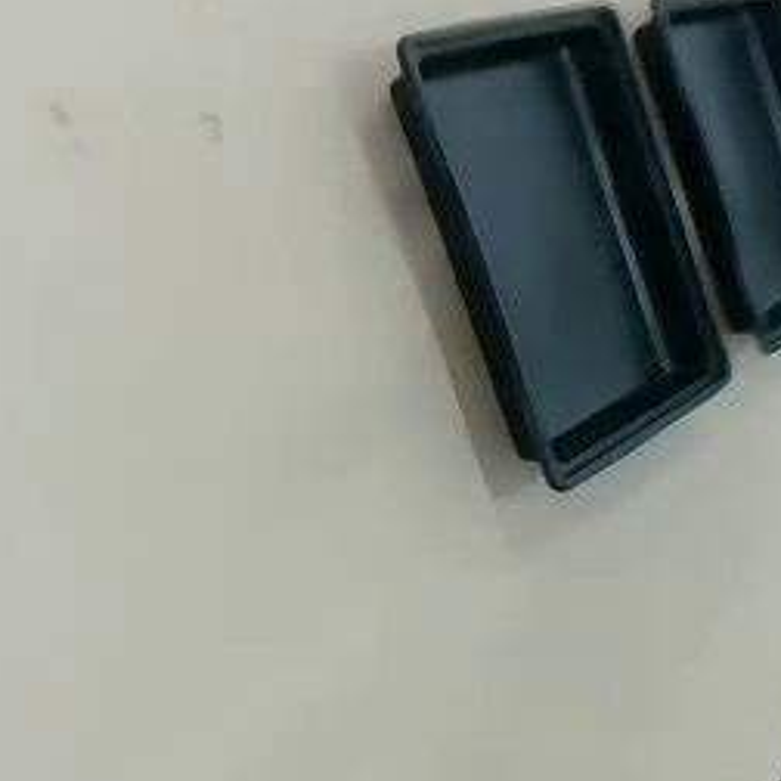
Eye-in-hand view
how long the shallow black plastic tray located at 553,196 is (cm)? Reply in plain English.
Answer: Somewhere around 18.9 cm.
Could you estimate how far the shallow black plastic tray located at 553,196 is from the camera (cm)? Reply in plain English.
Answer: I'd say 48.7 cm.
